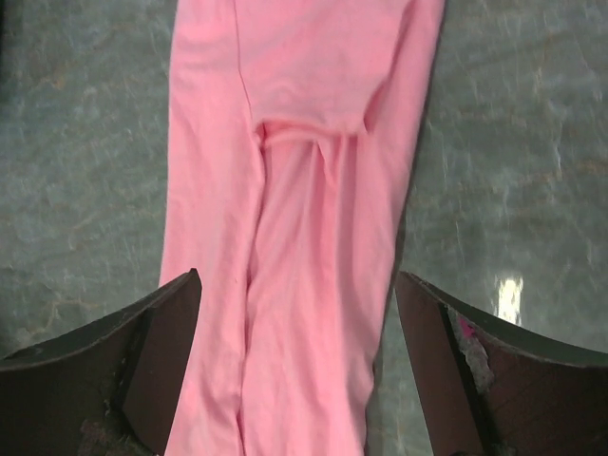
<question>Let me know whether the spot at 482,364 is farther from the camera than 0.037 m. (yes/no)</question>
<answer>yes</answer>
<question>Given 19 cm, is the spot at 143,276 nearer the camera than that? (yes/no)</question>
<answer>no</answer>
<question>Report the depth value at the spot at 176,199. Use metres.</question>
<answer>Depth: 0.355 m.</answer>
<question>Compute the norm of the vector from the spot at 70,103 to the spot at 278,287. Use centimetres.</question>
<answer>Looks like 34.2 cm.</answer>
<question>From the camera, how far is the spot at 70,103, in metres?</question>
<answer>Approximately 0.433 m.</answer>
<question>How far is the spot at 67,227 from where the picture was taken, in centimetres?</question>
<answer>Depth: 43.6 cm.</answer>
